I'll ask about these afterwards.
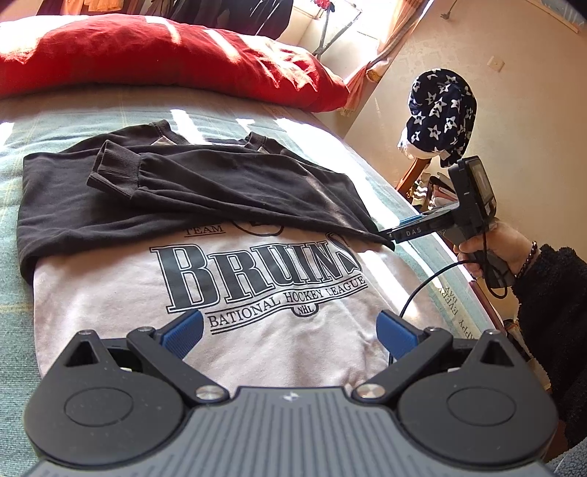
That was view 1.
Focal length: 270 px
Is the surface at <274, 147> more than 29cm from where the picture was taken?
Yes

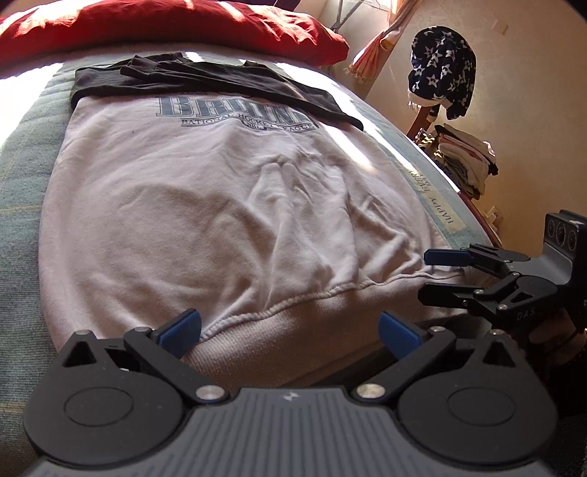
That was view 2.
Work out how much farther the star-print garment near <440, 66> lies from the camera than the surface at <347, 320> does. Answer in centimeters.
57cm

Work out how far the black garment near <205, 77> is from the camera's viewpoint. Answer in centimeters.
32cm

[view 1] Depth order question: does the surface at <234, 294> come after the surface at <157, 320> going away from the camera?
Yes

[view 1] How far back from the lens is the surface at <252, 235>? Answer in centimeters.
27cm

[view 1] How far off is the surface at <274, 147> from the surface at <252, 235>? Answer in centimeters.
23cm

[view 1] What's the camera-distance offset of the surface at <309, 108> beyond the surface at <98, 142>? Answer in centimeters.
52cm

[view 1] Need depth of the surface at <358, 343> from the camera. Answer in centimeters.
23cm

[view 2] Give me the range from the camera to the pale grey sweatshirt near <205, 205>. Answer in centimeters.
19cm

